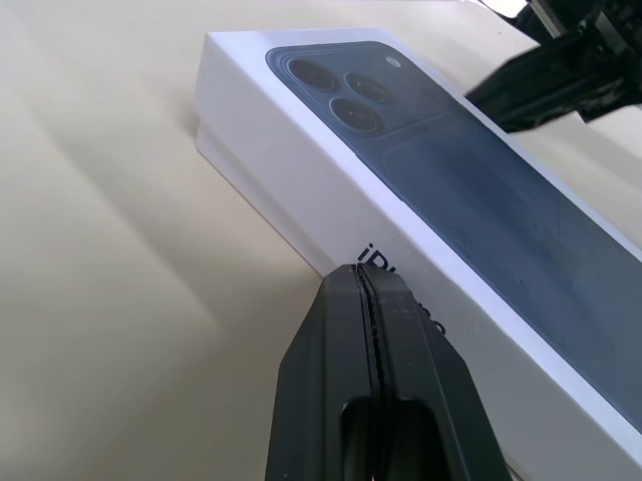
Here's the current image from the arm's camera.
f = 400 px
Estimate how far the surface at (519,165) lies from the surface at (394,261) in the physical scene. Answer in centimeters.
About 8 cm apart.
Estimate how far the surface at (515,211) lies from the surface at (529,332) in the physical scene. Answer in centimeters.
About 5 cm apart.
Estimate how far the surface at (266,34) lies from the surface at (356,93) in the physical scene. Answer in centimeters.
About 3 cm apart.
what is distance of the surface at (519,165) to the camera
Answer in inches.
6 in or so.
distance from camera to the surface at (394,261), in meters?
Roughly 0.09 m from the viewpoint.
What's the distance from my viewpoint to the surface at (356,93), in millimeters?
122 mm.
